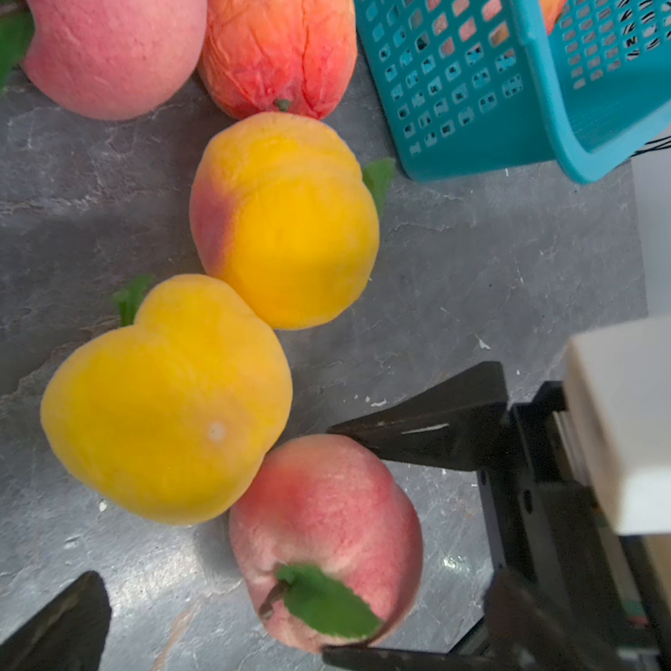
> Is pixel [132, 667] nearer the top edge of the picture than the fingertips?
no
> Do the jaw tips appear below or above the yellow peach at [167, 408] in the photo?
below
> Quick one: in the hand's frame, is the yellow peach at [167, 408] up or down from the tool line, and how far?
up 3.0 centimeters
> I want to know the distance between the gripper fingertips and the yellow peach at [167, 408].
5.3 centimeters
